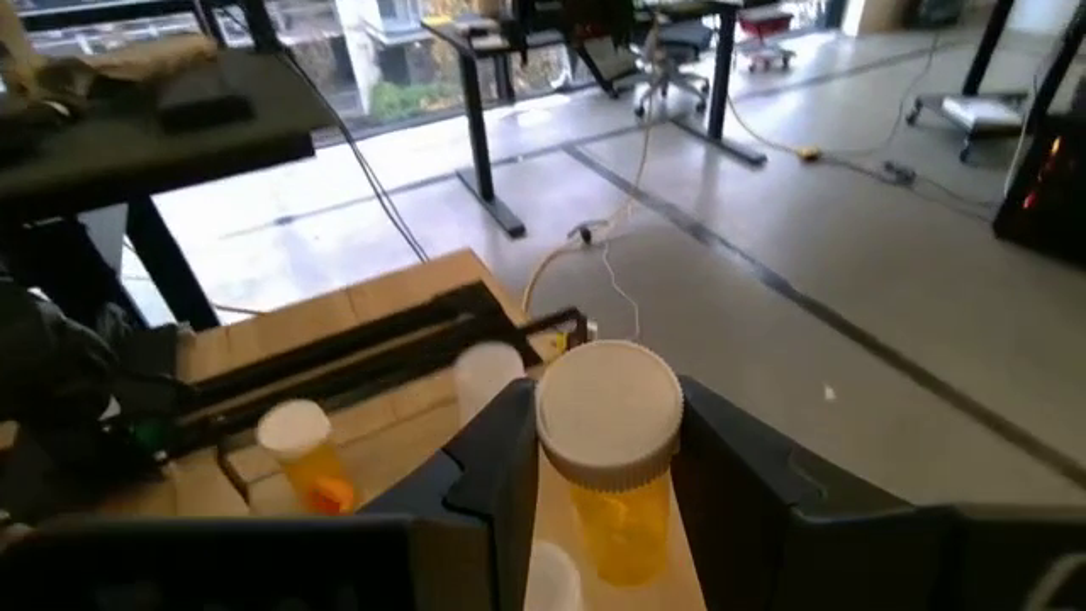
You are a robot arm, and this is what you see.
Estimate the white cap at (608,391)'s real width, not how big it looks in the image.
2.4 centimeters

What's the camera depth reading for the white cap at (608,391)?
9.3 centimeters

